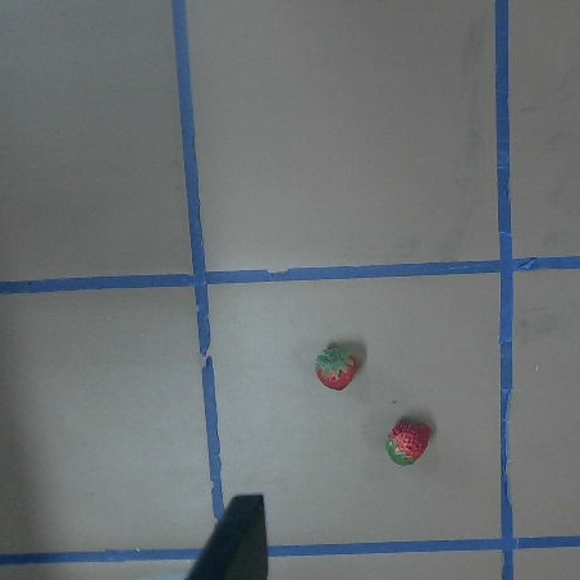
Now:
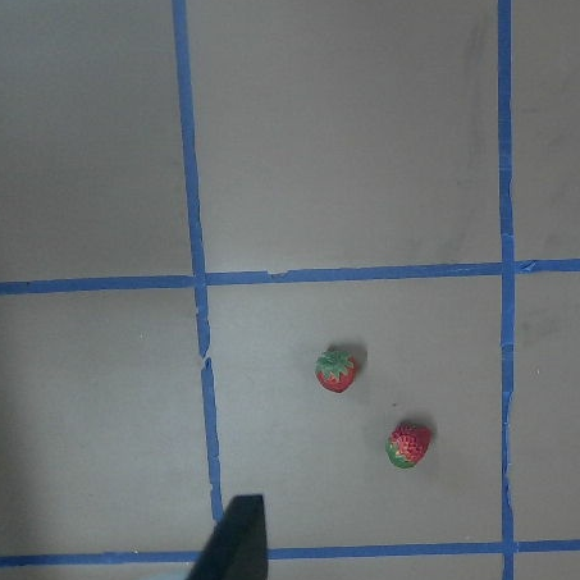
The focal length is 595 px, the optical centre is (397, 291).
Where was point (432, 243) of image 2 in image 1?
[430, 242]
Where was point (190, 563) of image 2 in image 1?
[190, 562]
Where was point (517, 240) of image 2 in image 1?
[516, 237]
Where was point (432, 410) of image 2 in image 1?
[431, 407]
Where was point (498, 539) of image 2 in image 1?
[498, 536]
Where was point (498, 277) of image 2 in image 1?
[497, 274]
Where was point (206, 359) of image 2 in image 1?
[207, 357]
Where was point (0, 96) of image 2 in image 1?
[1, 97]
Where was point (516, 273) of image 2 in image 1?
[514, 270]
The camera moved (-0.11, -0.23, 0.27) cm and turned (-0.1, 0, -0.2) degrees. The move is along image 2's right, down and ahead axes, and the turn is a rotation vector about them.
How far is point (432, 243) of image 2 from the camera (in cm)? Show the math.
Same point in image 1: (430, 242)
Lens distortion: small
With the camera's turn undone = (430, 242) rotated by (0.1, 0, 0.2) degrees = (430, 241)
Shift in x = 430 - 432 = -2 px, too small to triangulate
Depth ~ 46.6 cm
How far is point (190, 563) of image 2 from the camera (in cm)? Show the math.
Same point in image 1: (190, 562)
Lens distortion: small
With the camera's turn undone = (190, 562) rotated by (0.1, 0, 0.2) degrees = (189, 560)
Shift in y = 560 - 563 = -3 px, too small to triangulate
Depth ~ 51.1 cm
